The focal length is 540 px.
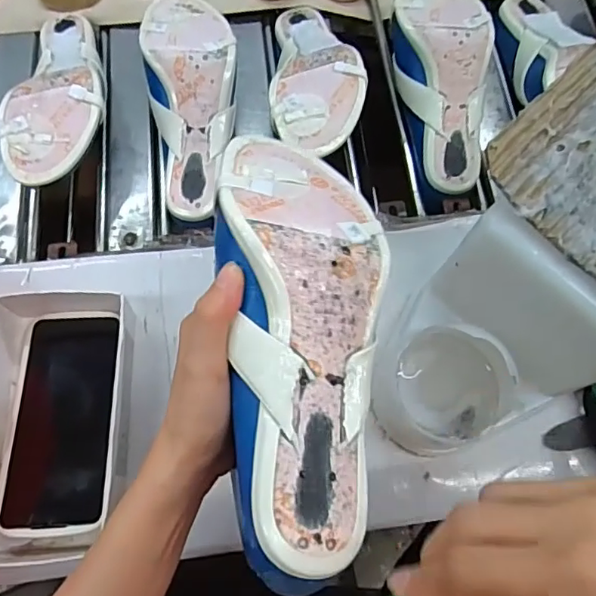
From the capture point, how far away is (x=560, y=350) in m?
0.38

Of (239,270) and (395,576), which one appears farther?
(239,270)

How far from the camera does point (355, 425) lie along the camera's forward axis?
277mm

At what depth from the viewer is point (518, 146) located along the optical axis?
33.5 cm

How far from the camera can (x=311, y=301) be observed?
11.01 inches

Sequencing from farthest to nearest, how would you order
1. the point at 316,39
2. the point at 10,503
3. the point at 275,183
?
the point at 316,39 → the point at 10,503 → the point at 275,183

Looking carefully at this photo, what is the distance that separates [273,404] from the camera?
27.0 cm

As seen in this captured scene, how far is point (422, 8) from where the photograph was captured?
55.7cm

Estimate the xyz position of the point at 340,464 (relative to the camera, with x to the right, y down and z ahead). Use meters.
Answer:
(0.021, 0.081, 0.266)

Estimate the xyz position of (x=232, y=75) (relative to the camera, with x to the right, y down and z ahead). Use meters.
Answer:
(-0.065, -0.222, 0.529)

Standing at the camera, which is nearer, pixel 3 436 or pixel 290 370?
pixel 290 370

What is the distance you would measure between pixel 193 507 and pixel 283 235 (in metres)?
0.17

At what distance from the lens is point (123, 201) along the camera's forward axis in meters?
0.55

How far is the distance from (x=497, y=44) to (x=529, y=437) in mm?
453

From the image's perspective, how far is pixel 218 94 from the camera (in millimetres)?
526

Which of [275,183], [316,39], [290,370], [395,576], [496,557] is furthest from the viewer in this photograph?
[316,39]

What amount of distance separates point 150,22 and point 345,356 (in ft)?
1.45

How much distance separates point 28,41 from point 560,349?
0.64 metres

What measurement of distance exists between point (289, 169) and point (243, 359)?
12.1 centimetres

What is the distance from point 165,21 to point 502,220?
407 mm

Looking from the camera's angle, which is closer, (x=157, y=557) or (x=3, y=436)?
(x=157, y=557)

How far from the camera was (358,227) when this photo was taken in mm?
306

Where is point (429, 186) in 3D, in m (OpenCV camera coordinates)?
(0.137, -0.117, 0.562)
